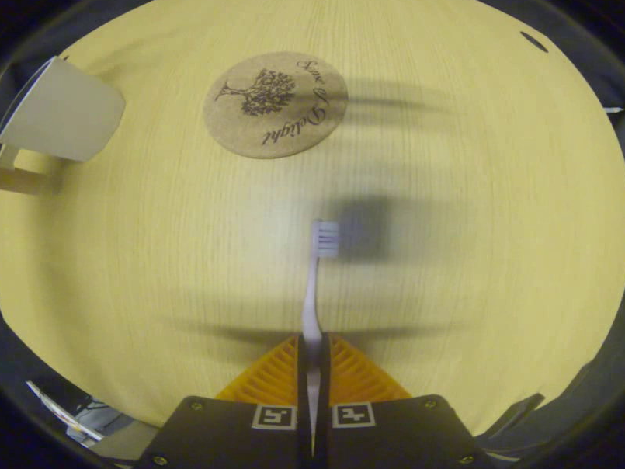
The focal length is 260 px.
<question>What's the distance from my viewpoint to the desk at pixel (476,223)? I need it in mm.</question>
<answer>125 mm</answer>
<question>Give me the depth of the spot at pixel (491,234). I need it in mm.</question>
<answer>125 mm</answer>
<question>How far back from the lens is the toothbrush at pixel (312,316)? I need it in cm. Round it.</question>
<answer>13 cm</answer>
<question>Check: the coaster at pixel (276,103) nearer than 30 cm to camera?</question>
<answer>yes</answer>
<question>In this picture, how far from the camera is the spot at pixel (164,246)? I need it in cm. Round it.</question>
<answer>13 cm</answer>
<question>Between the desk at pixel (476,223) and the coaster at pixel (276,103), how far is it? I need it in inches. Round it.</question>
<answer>5 in</answer>
